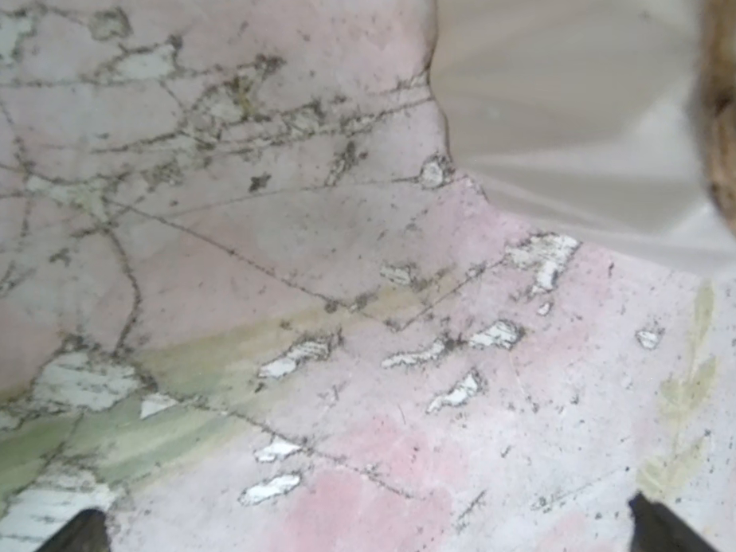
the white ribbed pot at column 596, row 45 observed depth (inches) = 3.4
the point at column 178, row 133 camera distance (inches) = 4.2
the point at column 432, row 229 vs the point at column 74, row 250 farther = point at column 432, row 229
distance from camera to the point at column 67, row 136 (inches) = 3.9
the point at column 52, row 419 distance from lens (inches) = 4.3
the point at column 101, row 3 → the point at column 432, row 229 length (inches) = 3.4
